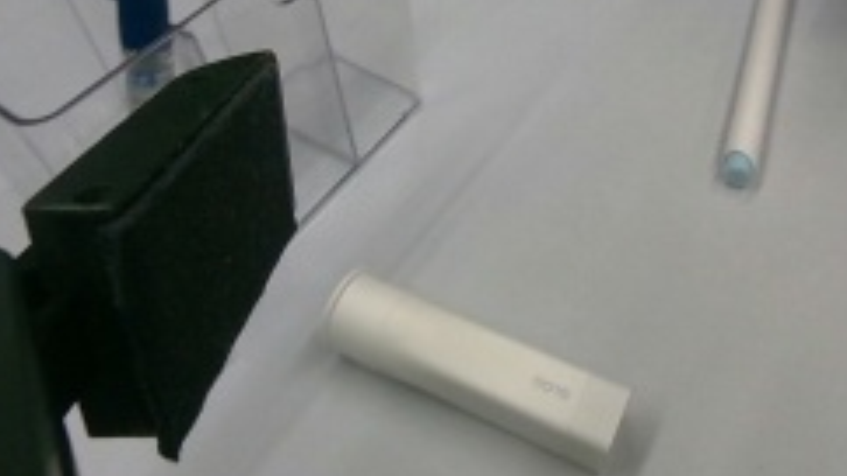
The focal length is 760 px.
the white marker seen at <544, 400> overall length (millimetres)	88
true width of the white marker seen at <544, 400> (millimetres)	22
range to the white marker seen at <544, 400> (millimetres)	205
